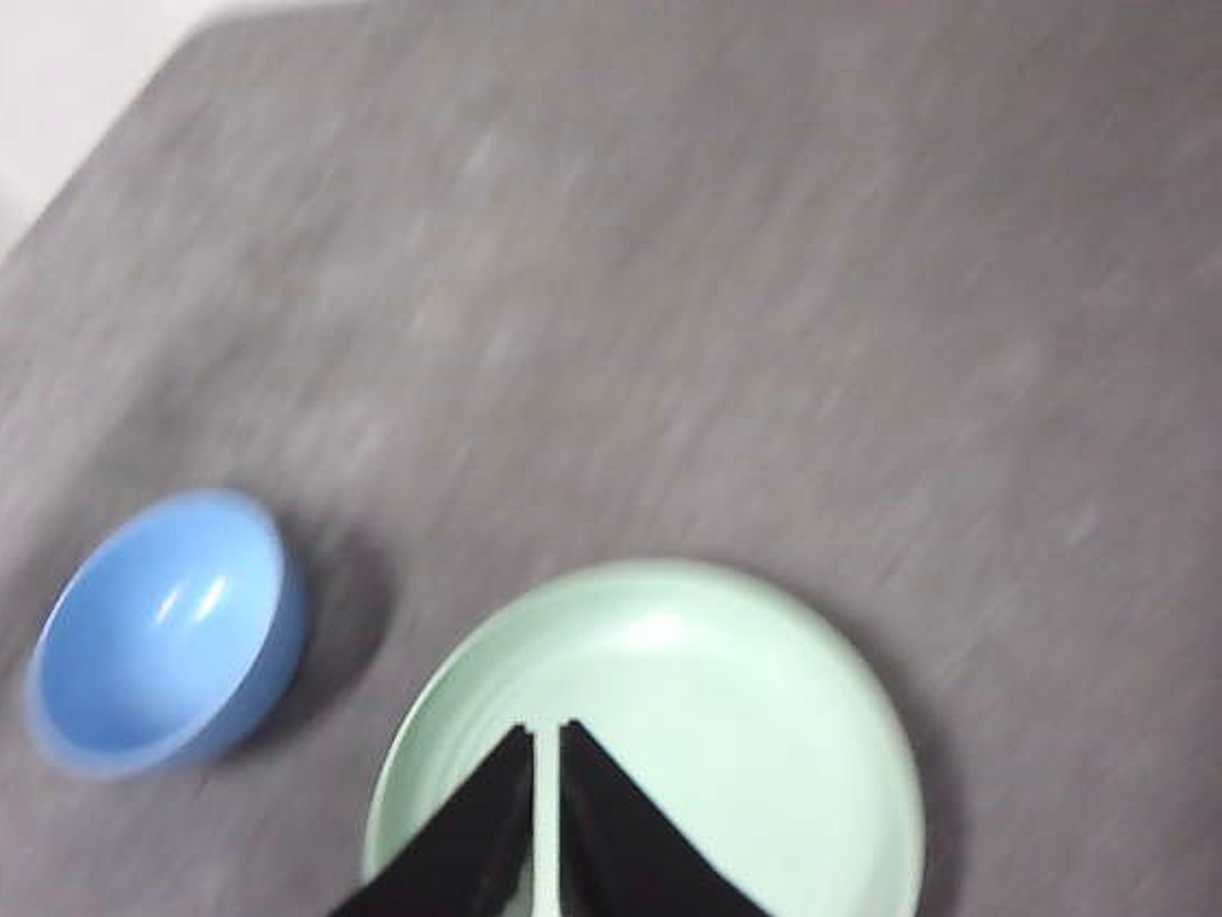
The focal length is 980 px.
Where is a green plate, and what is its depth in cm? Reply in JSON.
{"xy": [750, 719], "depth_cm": 36.5}
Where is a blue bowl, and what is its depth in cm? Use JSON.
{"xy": [168, 647], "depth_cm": 49.4}
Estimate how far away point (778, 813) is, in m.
0.345
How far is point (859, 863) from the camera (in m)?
0.323
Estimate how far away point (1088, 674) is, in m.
0.333
